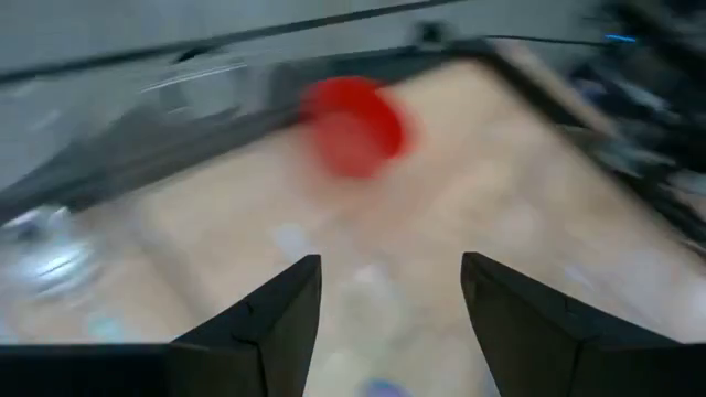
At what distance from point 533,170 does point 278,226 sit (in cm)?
38.7

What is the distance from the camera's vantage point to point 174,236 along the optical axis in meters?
0.277

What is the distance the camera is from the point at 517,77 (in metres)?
0.650

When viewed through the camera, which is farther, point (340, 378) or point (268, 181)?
point (268, 181)

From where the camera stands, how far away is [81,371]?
0.036 metres

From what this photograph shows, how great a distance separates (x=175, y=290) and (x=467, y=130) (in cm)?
42.0

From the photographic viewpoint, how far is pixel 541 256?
0.419m

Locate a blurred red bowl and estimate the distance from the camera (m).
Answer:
(353, 124), 0.407 m

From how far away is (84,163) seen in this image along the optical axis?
26.7cm

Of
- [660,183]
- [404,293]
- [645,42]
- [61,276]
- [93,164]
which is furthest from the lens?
[645,42]

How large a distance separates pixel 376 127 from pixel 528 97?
1.238 feet

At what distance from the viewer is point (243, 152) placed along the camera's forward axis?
346mm

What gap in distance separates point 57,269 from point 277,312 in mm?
239

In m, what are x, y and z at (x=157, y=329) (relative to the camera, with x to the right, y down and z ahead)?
(-0.134, 0.086, 0.239)

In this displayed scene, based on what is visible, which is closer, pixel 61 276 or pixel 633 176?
pixel 61 276

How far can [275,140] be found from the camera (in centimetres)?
37.0

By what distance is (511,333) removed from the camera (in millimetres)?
79

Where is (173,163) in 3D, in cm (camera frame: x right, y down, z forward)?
(-15.7, -3.3, 30.7)
